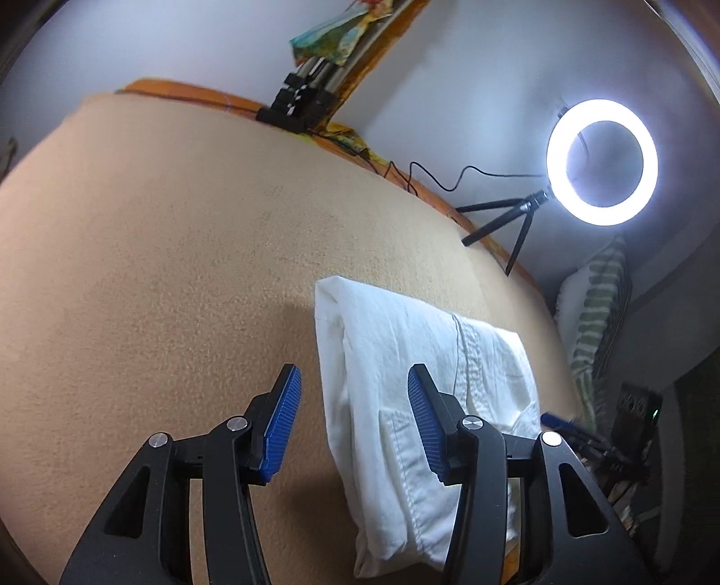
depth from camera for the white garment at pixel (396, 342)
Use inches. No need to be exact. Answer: I'd say 7 inches.
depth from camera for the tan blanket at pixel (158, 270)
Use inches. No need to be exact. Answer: I'd say 5 inches.
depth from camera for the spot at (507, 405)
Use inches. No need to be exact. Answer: I'd say 9 inches.
